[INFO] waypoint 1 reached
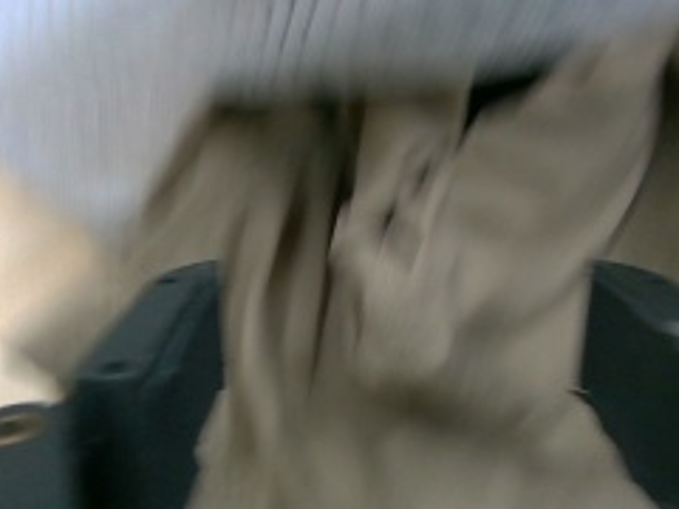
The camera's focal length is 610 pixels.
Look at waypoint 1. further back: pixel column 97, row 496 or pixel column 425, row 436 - Pixel column 425, row 436
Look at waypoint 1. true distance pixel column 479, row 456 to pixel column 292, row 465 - 4 cm
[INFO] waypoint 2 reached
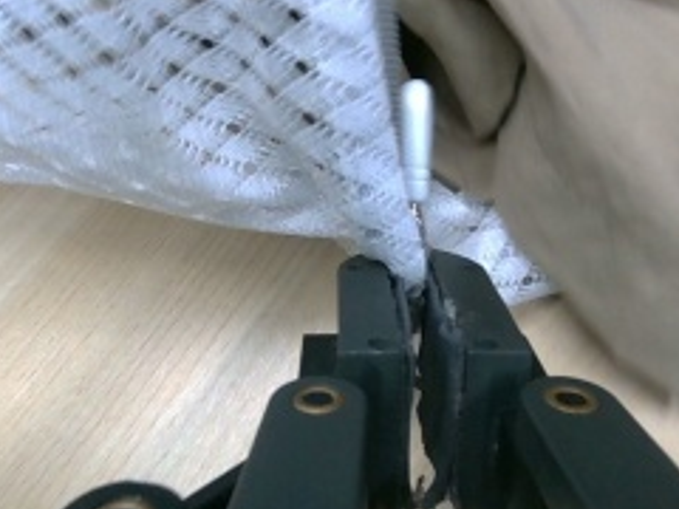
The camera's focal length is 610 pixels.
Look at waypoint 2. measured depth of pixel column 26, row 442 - 12 cm
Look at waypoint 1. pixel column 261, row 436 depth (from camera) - 12 cm
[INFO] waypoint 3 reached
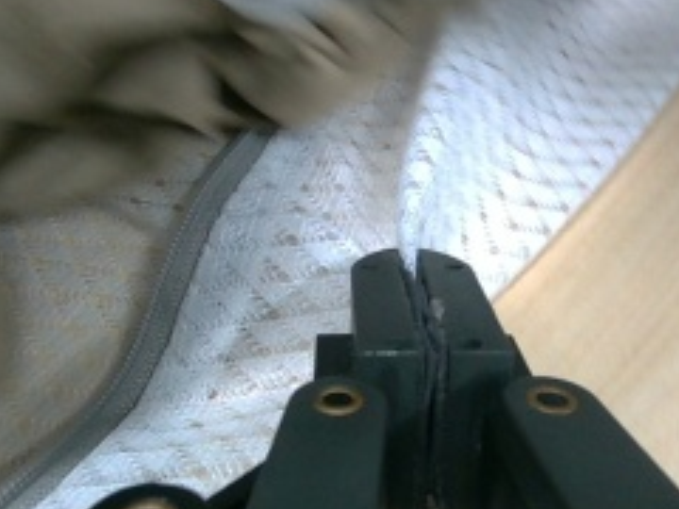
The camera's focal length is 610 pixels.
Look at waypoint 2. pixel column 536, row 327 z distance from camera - 11 cm
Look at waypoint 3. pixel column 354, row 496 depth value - 6 cm
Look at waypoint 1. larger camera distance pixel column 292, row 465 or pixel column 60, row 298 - Pixel column 60, row 298
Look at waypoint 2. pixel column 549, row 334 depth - 12 cm
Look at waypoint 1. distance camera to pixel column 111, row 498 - 7 cm
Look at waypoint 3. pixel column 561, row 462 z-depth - 6 cm
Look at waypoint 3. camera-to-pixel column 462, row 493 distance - 8 cm
